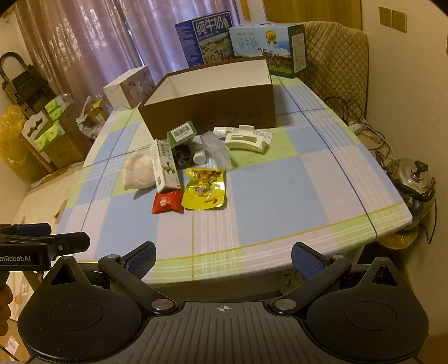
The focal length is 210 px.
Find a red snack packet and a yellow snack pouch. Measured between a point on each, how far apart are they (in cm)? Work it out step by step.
Red snack packet: pixel (170, 201), depth ≈ 38.2 cm
Yellow snack pouch: pixel (204, 192), depth ≈ 39.2 cm
Difference across the image ≈ 6.5 cm
Depth difference = 39.2 - 38.2 = 1.0 cm
Distance = √(difference across the image² + depth difference²) = √(6.5² + 1.0²) = 6.6 cm
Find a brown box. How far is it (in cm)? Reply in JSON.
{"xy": [232, 92], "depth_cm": 42.9}
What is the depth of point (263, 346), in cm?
4.0
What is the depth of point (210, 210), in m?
0.374
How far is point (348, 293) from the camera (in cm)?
5.6
